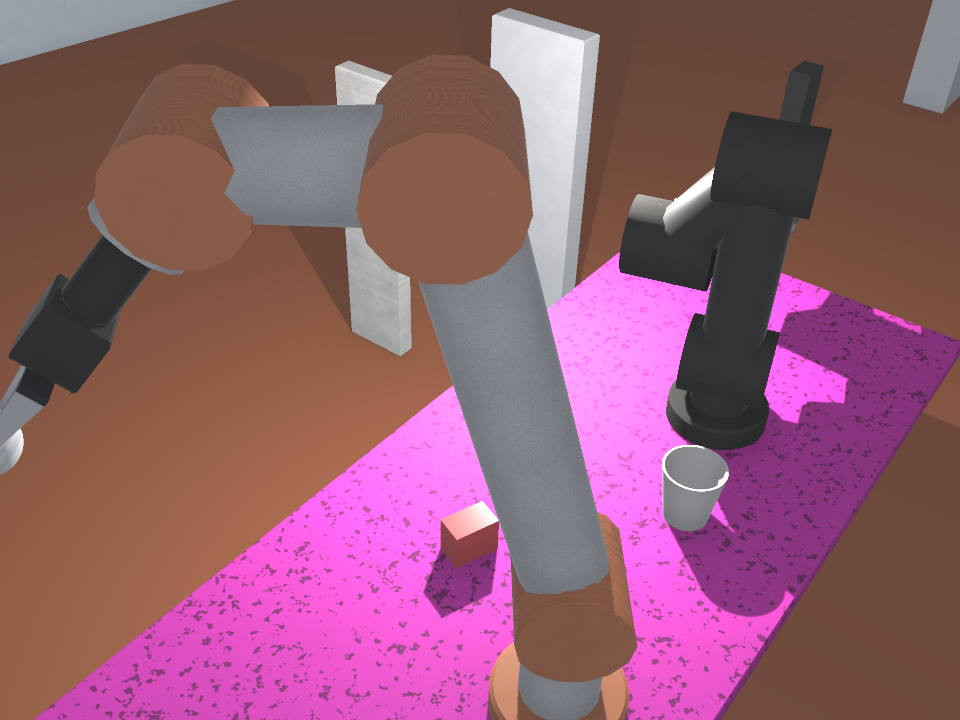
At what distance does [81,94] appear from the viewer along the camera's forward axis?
3.658m

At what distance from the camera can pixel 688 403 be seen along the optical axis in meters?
1.387

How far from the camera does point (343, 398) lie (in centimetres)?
240.5

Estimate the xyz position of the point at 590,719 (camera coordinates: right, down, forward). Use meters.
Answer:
(0.108, 0.352, 1.011)

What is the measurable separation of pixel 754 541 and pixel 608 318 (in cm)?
46.9

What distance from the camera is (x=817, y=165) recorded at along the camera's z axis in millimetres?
1104

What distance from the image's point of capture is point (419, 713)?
3.446ft

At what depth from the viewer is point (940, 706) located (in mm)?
1802

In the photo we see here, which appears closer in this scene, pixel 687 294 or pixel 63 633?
pixel 687 294

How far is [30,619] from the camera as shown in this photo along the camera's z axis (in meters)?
1.898

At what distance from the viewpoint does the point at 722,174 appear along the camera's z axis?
113.8 centimetres

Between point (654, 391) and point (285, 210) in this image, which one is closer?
point (285, 210)

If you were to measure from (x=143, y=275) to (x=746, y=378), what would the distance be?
795 millimetres

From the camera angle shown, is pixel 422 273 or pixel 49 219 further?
pixel 49 219

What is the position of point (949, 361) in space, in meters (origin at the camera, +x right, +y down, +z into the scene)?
(0.695, 0.002, 1.531)

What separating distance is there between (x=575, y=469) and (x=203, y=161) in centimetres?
36.5

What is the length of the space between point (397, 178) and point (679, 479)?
0.767m
